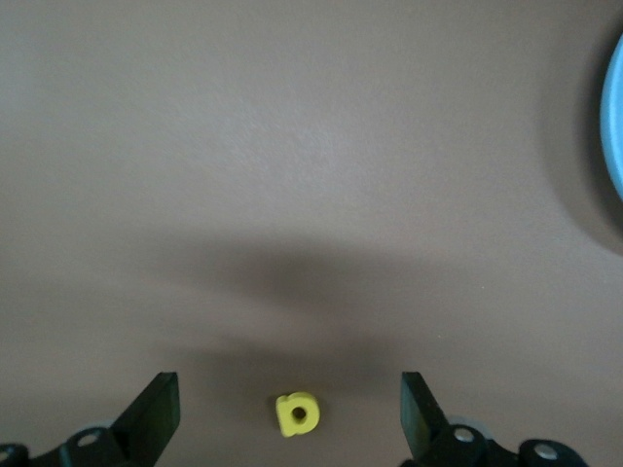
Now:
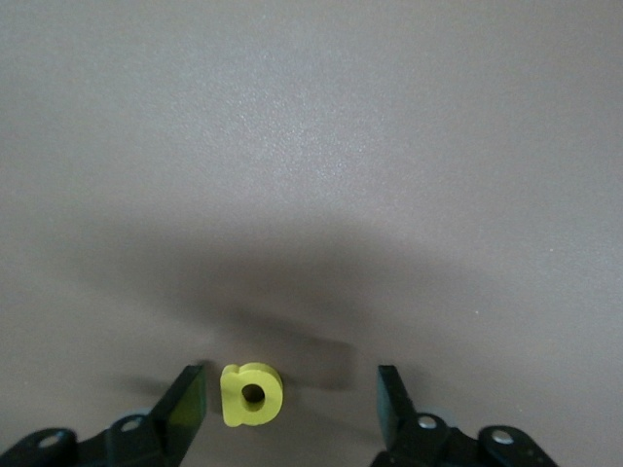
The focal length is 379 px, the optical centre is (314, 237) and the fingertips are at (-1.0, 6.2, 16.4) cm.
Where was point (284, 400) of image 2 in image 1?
[322, 412]
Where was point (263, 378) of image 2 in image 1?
[304, 402]
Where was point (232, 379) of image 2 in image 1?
[284, 406]
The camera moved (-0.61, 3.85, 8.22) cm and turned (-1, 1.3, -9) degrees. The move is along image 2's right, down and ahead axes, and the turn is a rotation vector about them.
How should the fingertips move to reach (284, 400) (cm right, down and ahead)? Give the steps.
In image 1: (322, 412)
Lens distortion: small
With the camera's turn undone = (322, 412) rotated by (1, -1.3, 9) degrees = (287, 403)
Parallax in x = 287 - 284 = 3 px, too small to triangulate
Depth ≈ 16.6 cm
Right of the camera = (x - centre x) * depth / focal length = (284 - 314) * 16.6 / 379 = -1.3 cm
Down from the camera = (y - centre y) * depth / focal length = (400 - 237) * 16.6 / 379 = 7.1 cm
Offset = (right, down, depth) - fingertips = (-1.3, 7.1, 16.6) - (-1.0, 6.2, 16.4) = (-0.3, 0.9, 0.2) cm
Between the fingers? yes
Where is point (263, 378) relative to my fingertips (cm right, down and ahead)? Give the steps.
In image 1: (304, 402)
Lens distortion: small
With the camera's turn undone = (304, 402) rotated by (1, -1.3, 9) degrees = (270, 390)
Parallax in y = 390 - 378 = 12 px
Pixels from centre = 390 - 237 = 153 px
Depth = (focal length * move down - pixels from centre * move ahead) / parallax = (379 * 3.85 - 153 * 8.22) / 12 = (1459.15 - 1257.66) / 12 = 201.49 / 12 = 16.8 cm
Right of the camera = (x - centre x) * depth / focal length = (263 - 314) * 16.8 / 379 = -2.3 cm
Down from the camera = (y - centre y) * depth / focal length = (378 - 237) * 16.8 / 379 = 6.3 cm
Offset = (right, down, depth) - fingertips = (-2.3, 6.3, 16.8) - (-1.0, 6.2, 16.4) = (-1.3, 0.1, 0.4) cm
Between the fingers? yes
